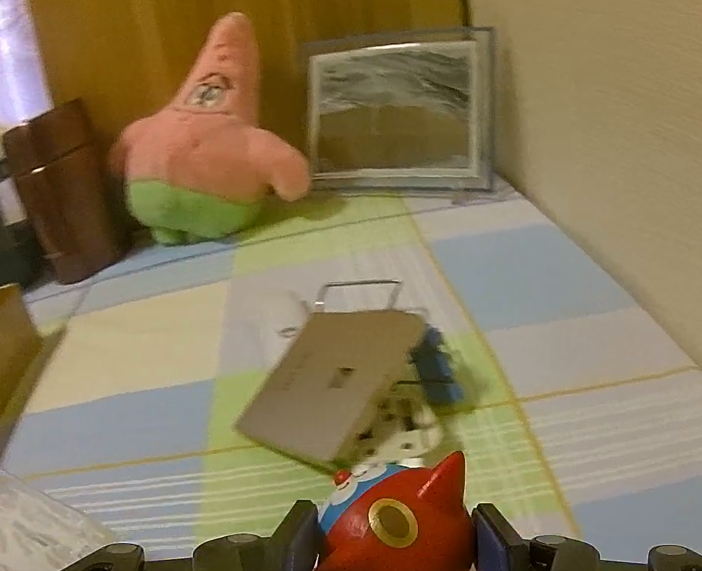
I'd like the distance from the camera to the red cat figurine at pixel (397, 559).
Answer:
Approximately 108 mm.
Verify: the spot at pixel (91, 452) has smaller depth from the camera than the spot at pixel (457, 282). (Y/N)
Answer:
Y
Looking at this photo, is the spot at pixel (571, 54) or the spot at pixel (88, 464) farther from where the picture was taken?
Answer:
That's the spot at pixel (571, 54).
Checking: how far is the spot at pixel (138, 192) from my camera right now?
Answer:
I'd estimate 544 mm.
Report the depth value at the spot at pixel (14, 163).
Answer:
Roughly 522 mm.
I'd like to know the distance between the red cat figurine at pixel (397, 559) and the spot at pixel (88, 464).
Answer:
approx 264 mm
